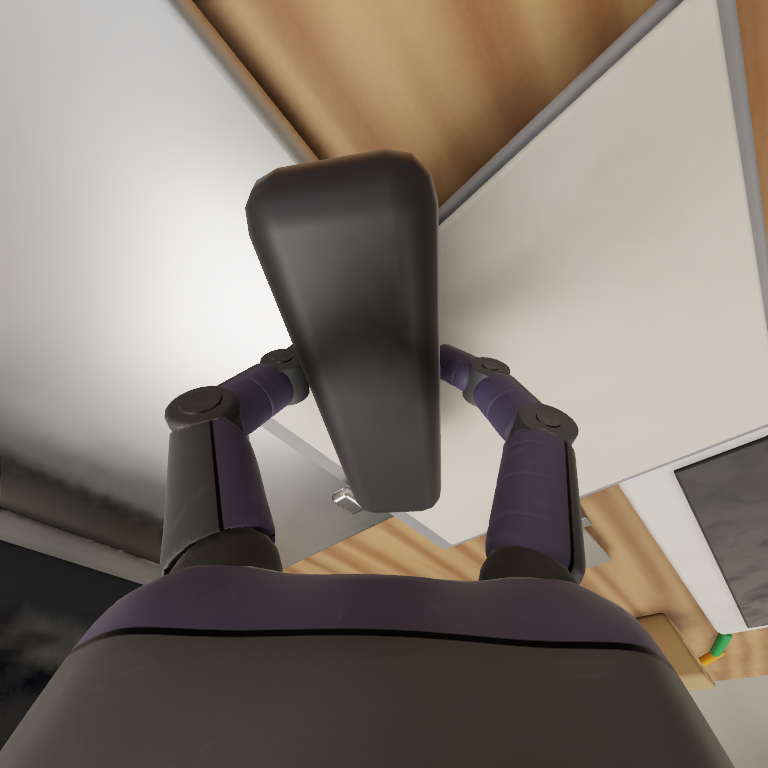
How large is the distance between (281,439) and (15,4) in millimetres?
226

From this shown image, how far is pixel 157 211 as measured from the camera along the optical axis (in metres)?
0.142

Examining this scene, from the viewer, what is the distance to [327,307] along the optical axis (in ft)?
0.252

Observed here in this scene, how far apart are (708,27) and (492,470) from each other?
23.4 cm

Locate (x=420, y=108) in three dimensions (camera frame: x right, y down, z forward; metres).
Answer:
(0.017, -0.130, 0.132)

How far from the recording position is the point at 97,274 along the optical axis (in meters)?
0.160

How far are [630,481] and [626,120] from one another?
271mm

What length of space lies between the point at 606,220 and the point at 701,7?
0.062m

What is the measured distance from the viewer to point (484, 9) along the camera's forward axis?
115 mm

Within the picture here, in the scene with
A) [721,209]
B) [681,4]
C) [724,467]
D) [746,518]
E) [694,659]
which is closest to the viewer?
[681,4]

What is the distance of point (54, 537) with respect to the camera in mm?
306

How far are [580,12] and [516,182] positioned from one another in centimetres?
7.0

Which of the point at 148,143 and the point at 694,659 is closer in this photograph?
the point at 148,143

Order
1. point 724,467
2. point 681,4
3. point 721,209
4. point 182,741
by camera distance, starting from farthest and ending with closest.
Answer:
point 724,467, point 721,209, point 681,4, point 182,741

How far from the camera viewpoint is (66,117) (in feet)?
0.401

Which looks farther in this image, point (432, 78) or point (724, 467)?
point (724, 467)

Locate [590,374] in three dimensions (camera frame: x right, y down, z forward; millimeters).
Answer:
(129, -6, 175)

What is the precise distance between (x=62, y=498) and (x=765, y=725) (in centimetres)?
254.9

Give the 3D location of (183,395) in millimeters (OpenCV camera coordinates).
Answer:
(-62, 4, 86)

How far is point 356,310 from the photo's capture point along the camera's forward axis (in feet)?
0.254

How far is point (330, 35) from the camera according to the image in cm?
12.0

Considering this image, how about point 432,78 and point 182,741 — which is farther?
point 432,78

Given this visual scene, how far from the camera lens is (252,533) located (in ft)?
0.186
